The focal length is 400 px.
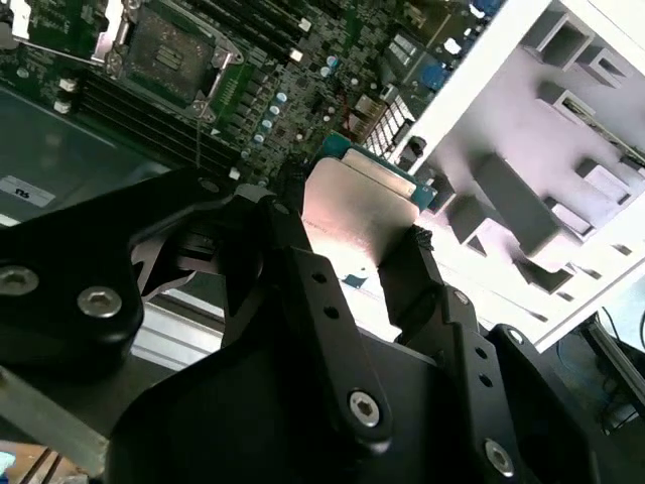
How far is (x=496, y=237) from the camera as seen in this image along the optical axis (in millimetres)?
422

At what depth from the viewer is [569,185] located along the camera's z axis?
387mm

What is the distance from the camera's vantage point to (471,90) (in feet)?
0.606

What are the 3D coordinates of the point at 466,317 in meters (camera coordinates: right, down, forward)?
(0.040, 0.021, 0.109)

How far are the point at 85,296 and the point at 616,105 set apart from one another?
16.86 inches

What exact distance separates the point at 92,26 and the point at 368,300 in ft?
1.237

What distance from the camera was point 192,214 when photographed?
9.6 centimetres

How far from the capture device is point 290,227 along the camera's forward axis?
10.2 cm

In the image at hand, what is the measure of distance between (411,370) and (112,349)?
0.187 feet

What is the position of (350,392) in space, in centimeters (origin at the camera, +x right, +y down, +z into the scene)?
(0.5, 2.4, 6.4)

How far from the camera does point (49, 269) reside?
0.064 metres

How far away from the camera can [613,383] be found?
184.4 centimetres

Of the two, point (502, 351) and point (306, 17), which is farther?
point (306, 17)

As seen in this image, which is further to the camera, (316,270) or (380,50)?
(380,50)

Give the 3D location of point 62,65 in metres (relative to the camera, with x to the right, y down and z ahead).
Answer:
(-0.209, -0.142, 0.320)

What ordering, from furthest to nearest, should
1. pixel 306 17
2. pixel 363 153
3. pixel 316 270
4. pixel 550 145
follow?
pixel 550 145, pixel 306 17, pixel 363 153, pixel 316 270

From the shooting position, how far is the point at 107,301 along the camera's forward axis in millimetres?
64

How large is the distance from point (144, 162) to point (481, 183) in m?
0.308

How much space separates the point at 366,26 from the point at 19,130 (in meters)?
0.271

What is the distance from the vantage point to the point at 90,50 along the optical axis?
31.4cm

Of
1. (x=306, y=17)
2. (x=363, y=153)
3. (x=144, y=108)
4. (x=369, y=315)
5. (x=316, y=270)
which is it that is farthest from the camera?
(x=369, y=315)

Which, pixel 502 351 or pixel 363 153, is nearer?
pixel 502 351

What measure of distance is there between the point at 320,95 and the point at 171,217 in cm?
26.6
